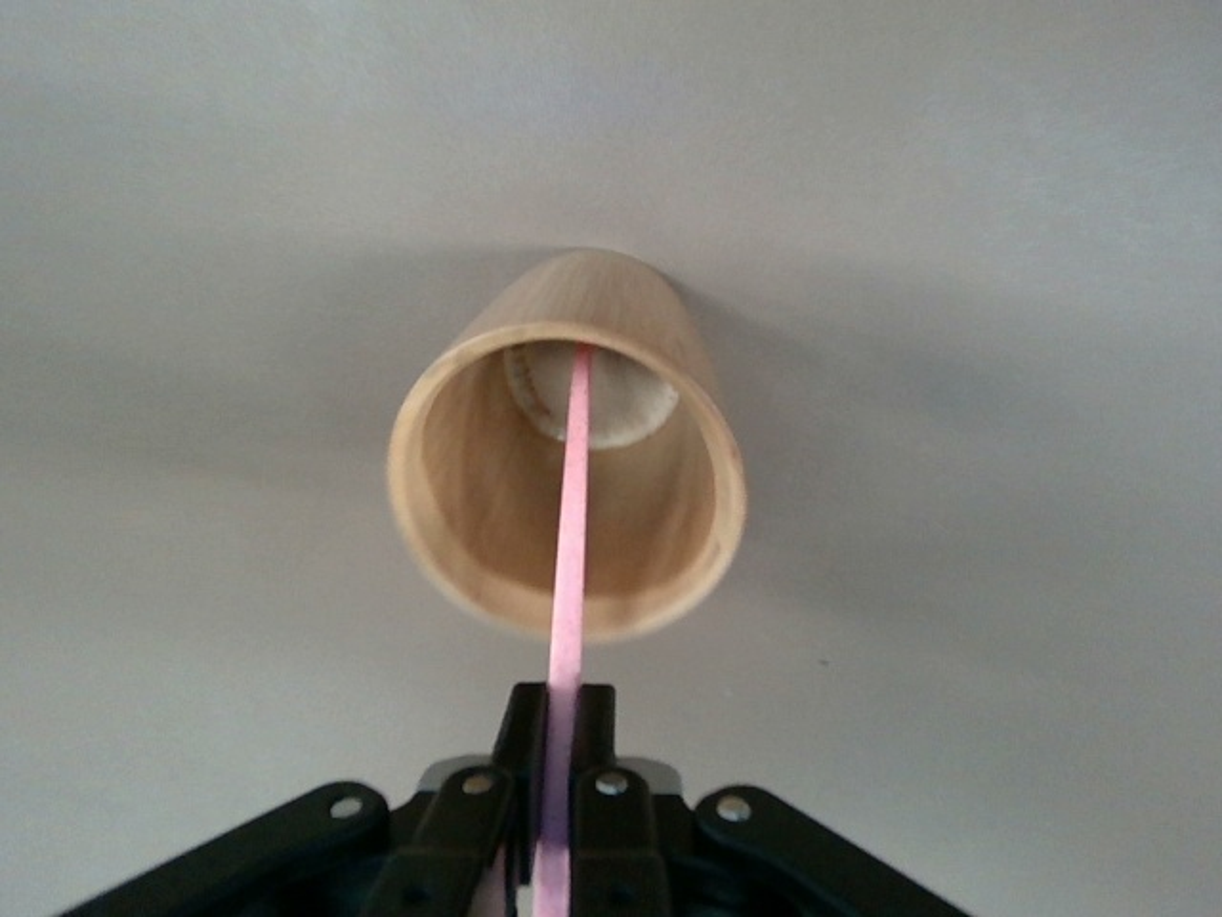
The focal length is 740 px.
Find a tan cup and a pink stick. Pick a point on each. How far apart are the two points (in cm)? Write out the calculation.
Tan cup: pixel (478, 449), depth ≈ 21.6 cm
Pink stick: pixel (569, 549), depth ≈ 17.6 cm
Gap in the image plane ≈ 3.8 cm
Depth gap = 21.6 - 17.6 = 4.0 cm
Total distance = √(gap in the image plane² + depth gap²) = √(3.8² + 4.0²) = 5.5 cm
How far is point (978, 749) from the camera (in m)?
0.361
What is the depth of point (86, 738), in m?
0.365
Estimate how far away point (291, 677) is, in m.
0.348
